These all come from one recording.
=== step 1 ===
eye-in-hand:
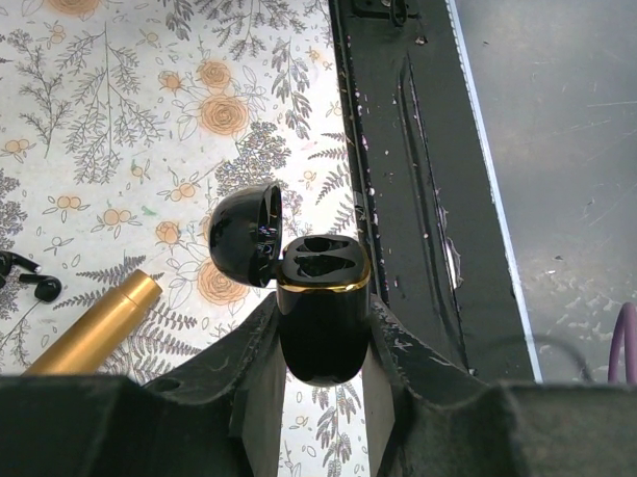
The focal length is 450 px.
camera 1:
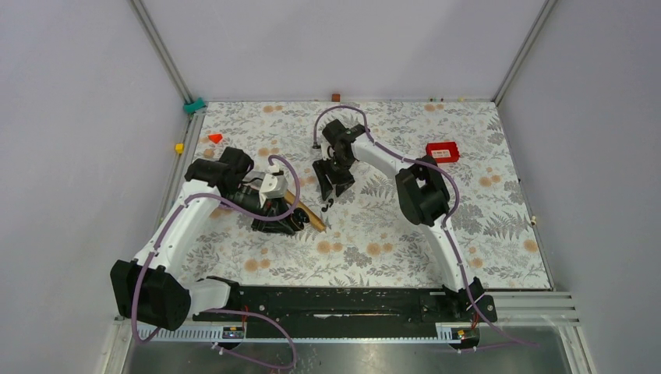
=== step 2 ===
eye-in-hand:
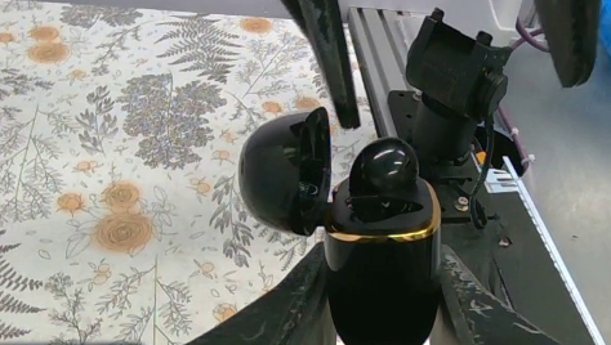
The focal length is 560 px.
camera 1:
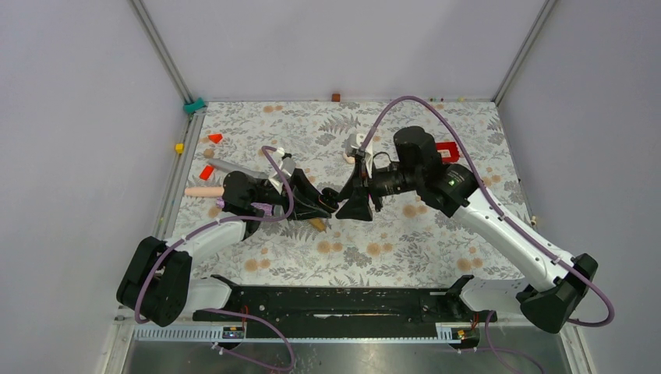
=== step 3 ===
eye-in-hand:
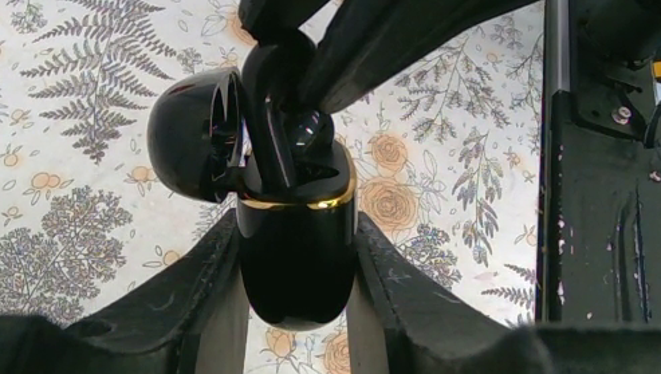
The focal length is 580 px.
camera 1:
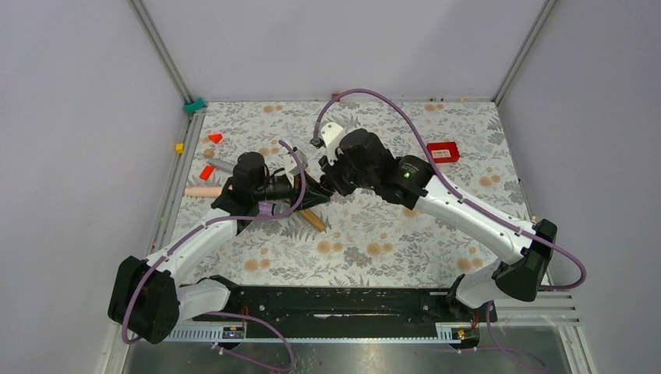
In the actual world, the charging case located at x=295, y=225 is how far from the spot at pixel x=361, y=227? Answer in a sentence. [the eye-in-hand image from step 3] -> I get 3.0 centimeters.
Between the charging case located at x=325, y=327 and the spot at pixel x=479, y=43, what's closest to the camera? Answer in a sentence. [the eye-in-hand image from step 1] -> The charging case located at x=325, y=327 is closer to the camera.
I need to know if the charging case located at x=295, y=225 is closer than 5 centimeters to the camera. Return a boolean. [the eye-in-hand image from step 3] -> false
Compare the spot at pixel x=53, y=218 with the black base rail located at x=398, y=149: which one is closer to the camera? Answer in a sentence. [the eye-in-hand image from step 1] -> The spot at pixel x=53, y=218 is in front.
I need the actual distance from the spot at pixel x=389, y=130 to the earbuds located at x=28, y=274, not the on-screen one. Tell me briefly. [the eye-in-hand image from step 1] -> Estimated: 31.8 centimeters.
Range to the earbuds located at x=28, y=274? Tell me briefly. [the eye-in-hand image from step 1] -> Depth: 32.2 centimeters.
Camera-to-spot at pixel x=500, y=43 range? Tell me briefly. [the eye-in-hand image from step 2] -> Depth: 44.3 centimeters.
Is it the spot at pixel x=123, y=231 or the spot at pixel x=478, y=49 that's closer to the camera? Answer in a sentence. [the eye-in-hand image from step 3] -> The spot at pixel x=123, y=231 is the nearer one.
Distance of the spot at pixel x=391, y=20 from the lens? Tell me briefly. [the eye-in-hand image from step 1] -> Depth: 46.0 centimeters.
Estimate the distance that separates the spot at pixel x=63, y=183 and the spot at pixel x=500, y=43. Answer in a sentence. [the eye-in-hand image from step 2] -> It comes to 38.8 centimeters.
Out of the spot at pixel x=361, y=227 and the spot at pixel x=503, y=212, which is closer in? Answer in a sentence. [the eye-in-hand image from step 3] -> The spot at pixel x=361, y=227 is the nearer one.
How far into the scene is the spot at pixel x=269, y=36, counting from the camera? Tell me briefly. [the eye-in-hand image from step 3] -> Somewhere near 10.2 centimeters.
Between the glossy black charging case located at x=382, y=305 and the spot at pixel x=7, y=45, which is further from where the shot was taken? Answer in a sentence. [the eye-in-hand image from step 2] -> My answer is the spot at pixel x=7, y=45.
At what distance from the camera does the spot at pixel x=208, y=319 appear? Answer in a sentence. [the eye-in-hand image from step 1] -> The camera is 34.0 centimeters from the spot at pixel x=208, y=319.
